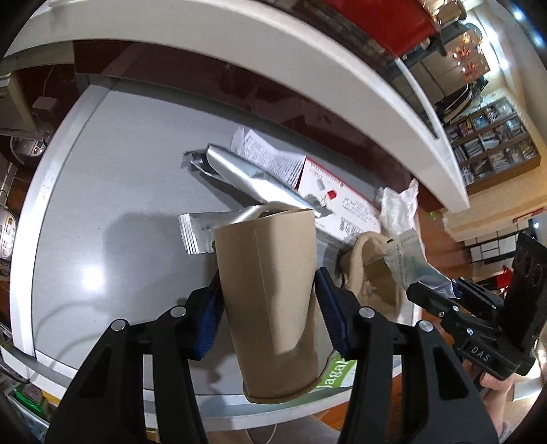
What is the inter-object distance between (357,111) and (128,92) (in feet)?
0.74

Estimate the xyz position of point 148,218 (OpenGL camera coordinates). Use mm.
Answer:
(-88, 3, -132)

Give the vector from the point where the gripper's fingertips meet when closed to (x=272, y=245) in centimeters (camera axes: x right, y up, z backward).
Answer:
(0.1, 2.6, 4.9)

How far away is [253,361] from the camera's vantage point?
8.2cm

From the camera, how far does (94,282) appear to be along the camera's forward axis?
10.2cm

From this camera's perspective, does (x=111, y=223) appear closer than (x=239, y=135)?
Yes

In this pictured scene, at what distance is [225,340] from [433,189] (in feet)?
1.15

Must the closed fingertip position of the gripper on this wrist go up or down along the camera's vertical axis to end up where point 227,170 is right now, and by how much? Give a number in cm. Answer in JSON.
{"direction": "up", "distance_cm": 7.4}

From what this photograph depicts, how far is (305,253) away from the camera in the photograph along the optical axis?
0.295 ft

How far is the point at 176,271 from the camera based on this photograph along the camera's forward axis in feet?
0.44

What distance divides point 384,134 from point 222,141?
167mm

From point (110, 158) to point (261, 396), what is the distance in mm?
190

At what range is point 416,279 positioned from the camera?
14.2 cm

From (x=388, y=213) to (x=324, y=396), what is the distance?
0.22m

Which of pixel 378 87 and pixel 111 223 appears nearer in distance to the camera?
pixel 111 223

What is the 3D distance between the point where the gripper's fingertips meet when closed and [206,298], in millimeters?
53

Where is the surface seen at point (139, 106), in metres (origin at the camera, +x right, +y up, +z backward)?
(-0.120, 0.108, -0.143)

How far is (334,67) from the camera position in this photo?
12.9cm

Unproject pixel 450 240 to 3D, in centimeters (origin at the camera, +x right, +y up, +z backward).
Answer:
(281.1, -27.5, -239.6)

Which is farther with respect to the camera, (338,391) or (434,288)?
(338,391)

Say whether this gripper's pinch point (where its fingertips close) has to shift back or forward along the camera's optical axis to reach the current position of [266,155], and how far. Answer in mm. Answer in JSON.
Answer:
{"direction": "forward", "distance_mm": 60}

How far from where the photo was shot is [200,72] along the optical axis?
0.543 ft

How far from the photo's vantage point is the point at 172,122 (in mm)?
156

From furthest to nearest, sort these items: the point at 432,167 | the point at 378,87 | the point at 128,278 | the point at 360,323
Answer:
the point at 432,167 → the point at 378,87 → the point at 128,278 → the point at 360,323

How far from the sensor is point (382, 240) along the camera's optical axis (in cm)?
19.7

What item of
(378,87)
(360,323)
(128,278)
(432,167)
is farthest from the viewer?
(432,167)

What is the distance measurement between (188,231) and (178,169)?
0.05 meters
